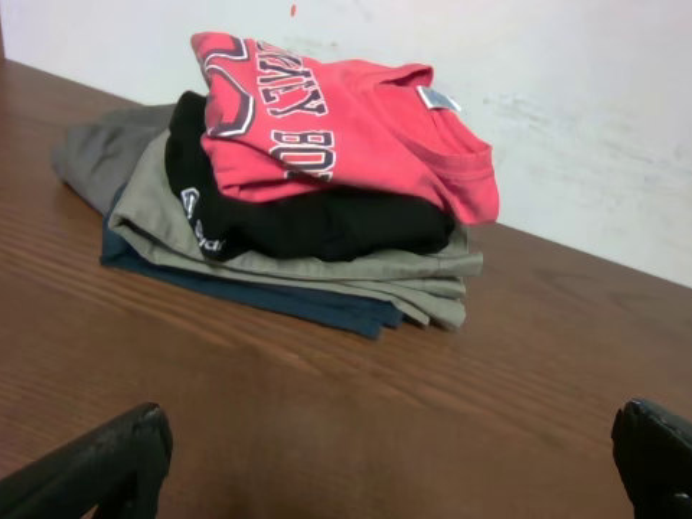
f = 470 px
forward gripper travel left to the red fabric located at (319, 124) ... 11 inches.
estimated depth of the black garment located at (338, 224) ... 13 inches.
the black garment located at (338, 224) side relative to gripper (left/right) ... Left.
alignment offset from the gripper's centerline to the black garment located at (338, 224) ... Left 2 inches; down 2 inches.
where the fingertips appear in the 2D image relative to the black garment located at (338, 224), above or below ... Below.
